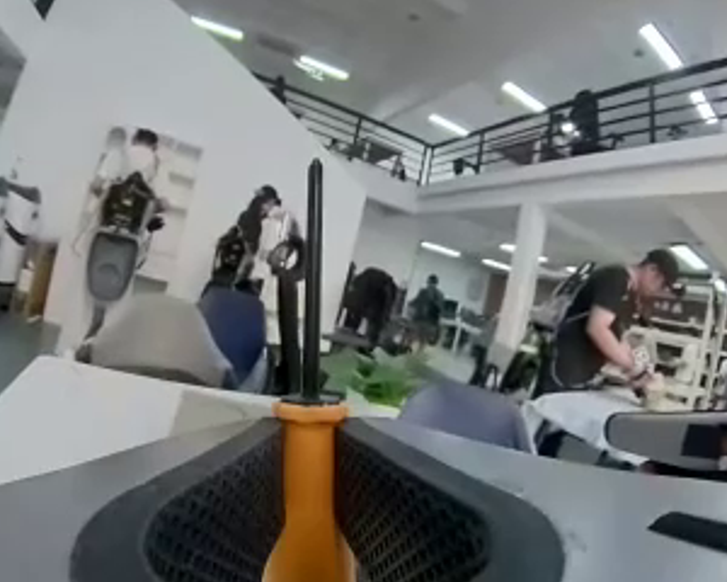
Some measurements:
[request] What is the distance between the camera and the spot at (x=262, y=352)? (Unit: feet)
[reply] 5.7 feet
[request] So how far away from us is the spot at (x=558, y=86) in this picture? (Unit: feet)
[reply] 19.0 feet
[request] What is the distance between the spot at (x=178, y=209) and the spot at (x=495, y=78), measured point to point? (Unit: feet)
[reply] 19.8 feet
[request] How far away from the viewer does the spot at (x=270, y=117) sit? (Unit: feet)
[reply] 11.3 feet
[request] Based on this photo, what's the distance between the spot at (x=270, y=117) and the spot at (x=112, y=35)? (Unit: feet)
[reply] 6.2 feet
